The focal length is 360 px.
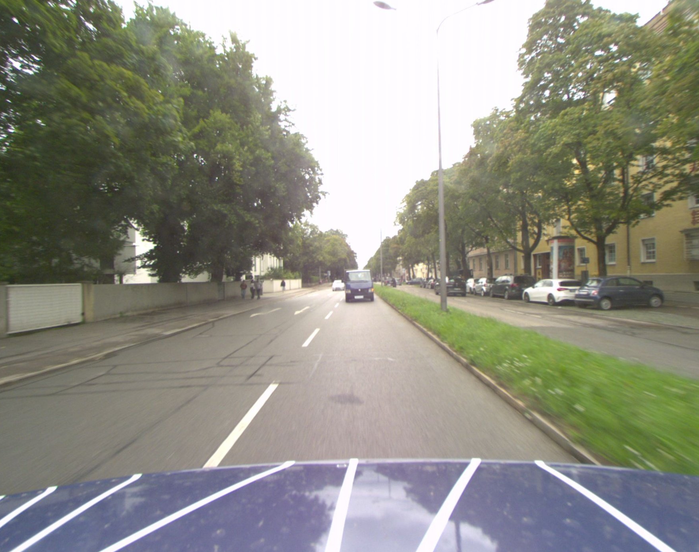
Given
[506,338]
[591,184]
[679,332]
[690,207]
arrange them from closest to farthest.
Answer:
[506,338]
[679,332]
[591,184]
[690,207]

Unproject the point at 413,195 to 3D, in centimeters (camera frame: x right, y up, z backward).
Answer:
(700, 872, -3925)

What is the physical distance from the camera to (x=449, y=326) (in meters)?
9.26

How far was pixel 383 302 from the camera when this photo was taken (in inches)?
894

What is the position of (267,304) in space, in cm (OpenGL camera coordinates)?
(-586, -203, -2610)

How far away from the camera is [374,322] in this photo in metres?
13.3

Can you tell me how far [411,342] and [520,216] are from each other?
80.8 feet

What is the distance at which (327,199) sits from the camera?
74.4 ft

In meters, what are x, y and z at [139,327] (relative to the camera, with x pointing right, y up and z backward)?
(-7.83, -1.95, -13.62)

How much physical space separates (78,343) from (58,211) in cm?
669

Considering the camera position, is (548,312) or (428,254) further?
(428,254)

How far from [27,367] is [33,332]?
4600mm

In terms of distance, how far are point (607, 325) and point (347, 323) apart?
28.8 feet

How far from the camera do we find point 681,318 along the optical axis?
43.1 ft

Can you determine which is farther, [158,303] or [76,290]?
[158,303]

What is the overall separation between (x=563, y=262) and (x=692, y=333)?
41.5 feet

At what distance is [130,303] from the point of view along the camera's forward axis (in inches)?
641

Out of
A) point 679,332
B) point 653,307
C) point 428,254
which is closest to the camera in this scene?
point 679,332

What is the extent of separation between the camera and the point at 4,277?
34.4 ft

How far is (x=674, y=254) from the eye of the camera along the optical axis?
2228 centimetres

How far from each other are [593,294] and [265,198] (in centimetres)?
1616

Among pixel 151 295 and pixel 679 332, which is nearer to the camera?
pixel 679 332

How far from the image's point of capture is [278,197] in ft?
61.6
